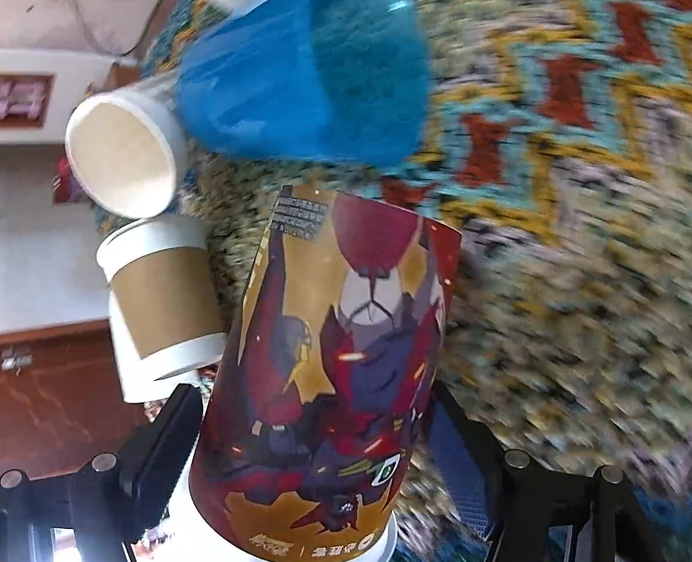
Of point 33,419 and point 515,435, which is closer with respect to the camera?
point 515,435

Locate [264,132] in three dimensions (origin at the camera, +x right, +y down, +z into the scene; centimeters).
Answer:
(-2.6, -5.0, 11.1)

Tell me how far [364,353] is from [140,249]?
138mm

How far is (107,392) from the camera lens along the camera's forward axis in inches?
69.92

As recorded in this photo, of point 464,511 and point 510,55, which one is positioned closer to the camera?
point 464,511

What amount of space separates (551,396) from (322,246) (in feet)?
0.290

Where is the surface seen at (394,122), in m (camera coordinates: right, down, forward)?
(0.016, -0.050, 0.106)

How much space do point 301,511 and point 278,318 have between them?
50 mm

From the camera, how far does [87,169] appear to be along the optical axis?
142mm

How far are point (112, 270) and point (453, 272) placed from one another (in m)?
0.170

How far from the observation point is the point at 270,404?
0.081 meters

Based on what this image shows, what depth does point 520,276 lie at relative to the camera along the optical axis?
10.5 cm

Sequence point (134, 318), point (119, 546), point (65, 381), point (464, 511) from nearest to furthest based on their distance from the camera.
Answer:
point (119, 546) → point (464, 511) → point (134, 318) → point (65, 381)

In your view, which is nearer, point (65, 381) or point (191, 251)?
point (191, 251)

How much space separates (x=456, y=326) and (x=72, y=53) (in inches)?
61.91

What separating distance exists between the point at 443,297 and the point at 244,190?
5.28 inches

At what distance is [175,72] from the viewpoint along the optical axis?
13.8 centimetres

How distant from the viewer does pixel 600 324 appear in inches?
3.51

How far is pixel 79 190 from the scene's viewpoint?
3.337ft

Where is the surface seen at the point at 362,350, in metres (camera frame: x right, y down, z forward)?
(0.004, 0.016, 0.081)

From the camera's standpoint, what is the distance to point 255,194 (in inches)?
7.11

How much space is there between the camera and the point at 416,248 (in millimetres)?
86

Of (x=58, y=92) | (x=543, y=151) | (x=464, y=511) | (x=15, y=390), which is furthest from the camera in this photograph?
(x=15, y=390)
